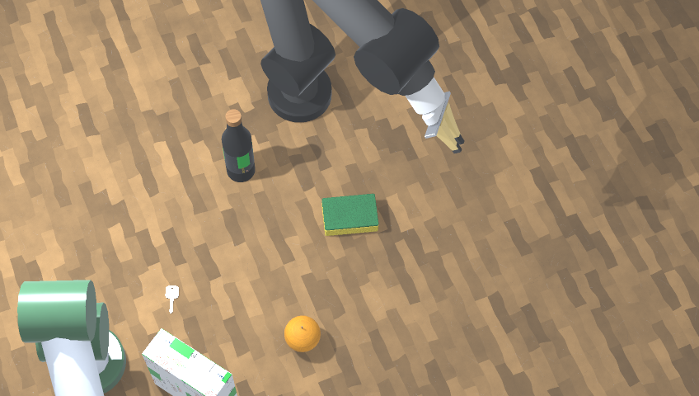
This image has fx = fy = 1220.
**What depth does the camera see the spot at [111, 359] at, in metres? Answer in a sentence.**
From where the picture was taken, the spot at [111, 359] is about 2.35 m away.

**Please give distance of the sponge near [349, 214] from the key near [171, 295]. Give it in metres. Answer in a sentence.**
Measured in 3D, the distance from the sponge near [349, 214] to the key near [171, 295] is 0.39 m.

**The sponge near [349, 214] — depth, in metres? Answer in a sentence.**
The camera's distance to the sponge near [349, 214] comes out to 2.48 m.

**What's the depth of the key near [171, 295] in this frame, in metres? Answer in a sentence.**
The key near [171, 295] sits 2.44 m from the camera.

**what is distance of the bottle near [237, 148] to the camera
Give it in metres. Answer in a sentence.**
The bottle near [237, 148] has a depth from the camera of 2.42 m.

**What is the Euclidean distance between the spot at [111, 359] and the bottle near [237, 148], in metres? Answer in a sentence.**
distance from the spot at [111, 359] to the bottle near [237, 148] is roughly 0.48 m

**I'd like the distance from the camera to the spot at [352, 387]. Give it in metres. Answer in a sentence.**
The range from the camera to the spot at [352, 387] is 2.37 m.

